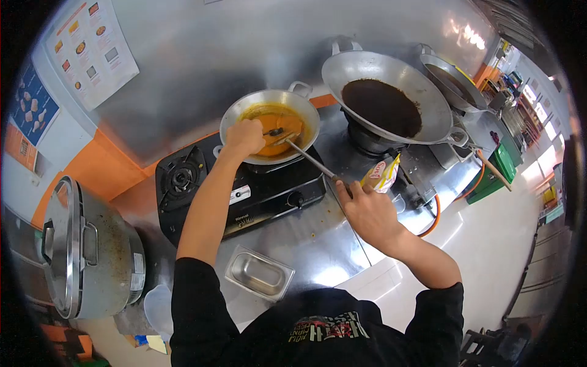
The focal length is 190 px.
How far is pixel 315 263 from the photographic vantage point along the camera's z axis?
1.819ft

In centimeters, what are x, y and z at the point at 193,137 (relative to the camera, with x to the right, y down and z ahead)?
(-44.0, -20.4, 74.8)

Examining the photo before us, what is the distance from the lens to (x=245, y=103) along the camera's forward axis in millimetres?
575

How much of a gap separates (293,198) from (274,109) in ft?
1.005

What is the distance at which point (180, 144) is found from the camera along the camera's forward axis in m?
0.726

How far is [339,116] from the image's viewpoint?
0.859 metres

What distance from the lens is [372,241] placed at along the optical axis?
269mm

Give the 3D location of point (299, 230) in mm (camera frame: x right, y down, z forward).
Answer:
(27, 156, 600)

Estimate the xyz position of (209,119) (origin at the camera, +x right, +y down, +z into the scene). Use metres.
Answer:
(-0.376, -0.293, 0.773)

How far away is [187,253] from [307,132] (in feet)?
1.481

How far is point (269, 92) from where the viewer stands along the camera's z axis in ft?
1.969

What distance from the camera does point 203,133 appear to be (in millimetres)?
772

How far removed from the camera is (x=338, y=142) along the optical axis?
88.1cm

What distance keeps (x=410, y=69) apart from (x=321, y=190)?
656 millimetres

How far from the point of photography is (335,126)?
87.4 centimetres
